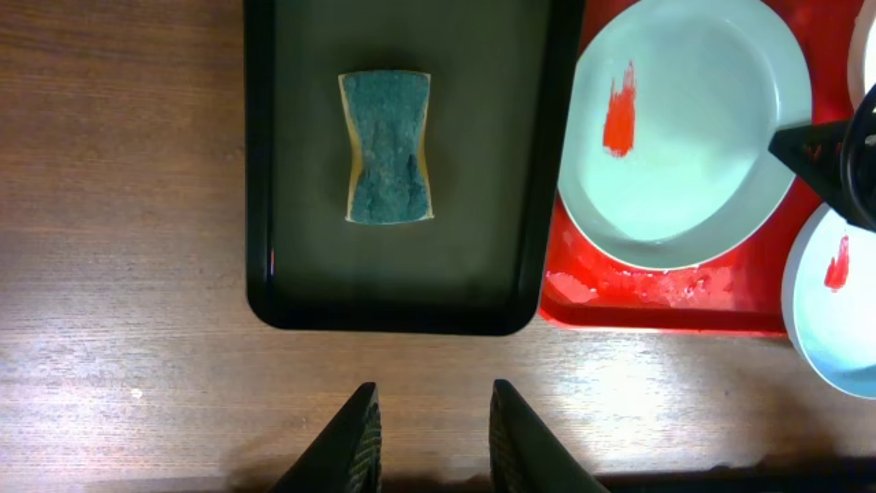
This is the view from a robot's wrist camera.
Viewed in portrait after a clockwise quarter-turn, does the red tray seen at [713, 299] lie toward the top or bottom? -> Bottom
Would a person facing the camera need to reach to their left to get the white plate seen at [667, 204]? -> Yes
